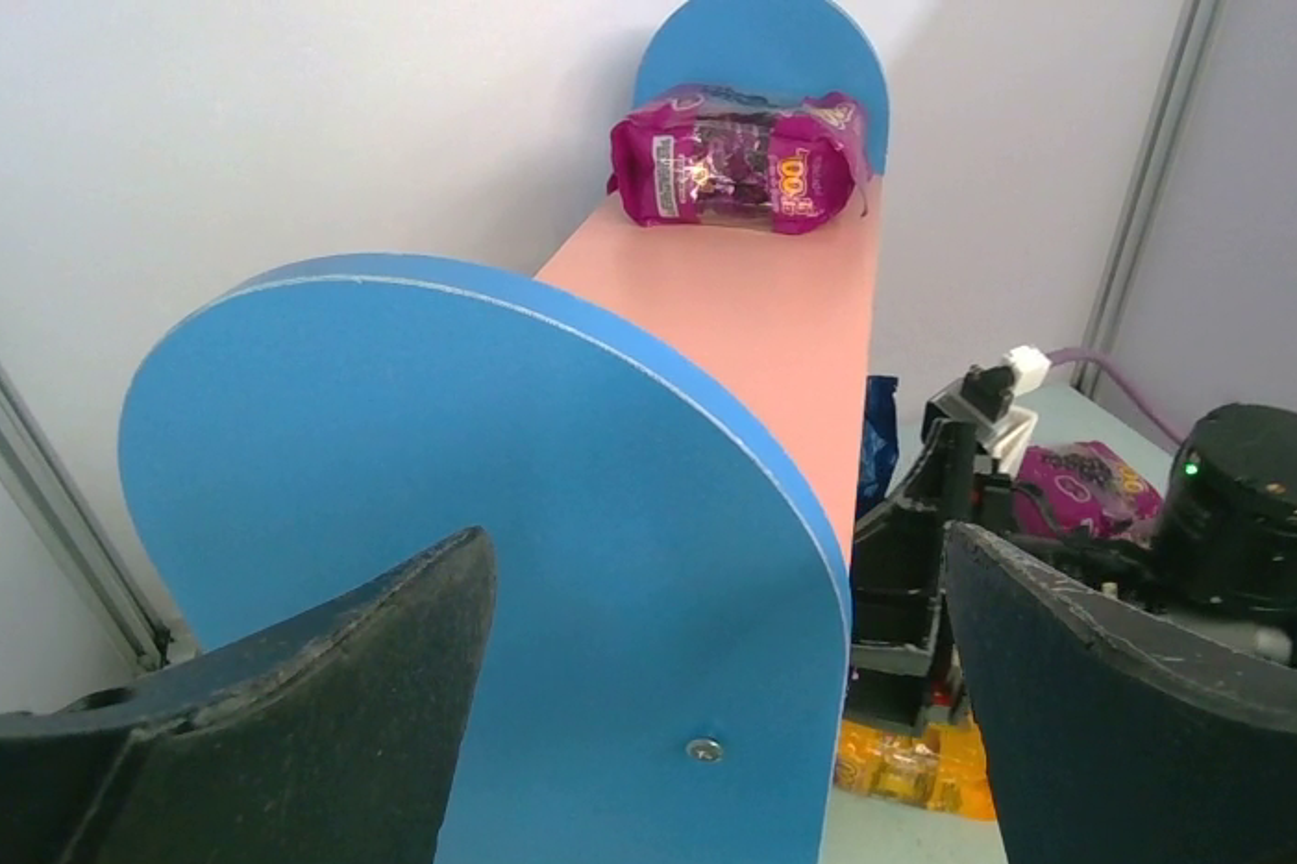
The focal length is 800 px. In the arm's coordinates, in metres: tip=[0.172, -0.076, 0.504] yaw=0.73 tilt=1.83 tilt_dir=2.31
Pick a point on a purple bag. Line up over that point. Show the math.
Purple bag: pixel (731, 158)
Spot straight below the gripper: (719, 831)
Offset right in the image ~ 0.003 m
Offset up in the image ~ 0.395 m
Image right, in the arm's axes = (cos(yaw), sin(yaw)) = (cos(0.73), sin(0.73)) = (0.745, 0.667)
Image up, in the arm's axes = (-sin(yaw), cos(yaw)) = (-0.667, 0.745)
Move = offset right * image right + offset up * image up = 0.003 * (0.745, 0.667) + 0.395 * (-0.667, 0.745) = (-0.261, 0.296) m
Target = tip + move = (0.172, -0.076) + (-0.261, 0.296) = (-0.089, 0.220) m
Distance to move = sqrt((-0.261)**2 + 0.296**2) = 0.395 m
Lined up to begin with (within 0.02 m)? 0.395 >= 0.02, so no
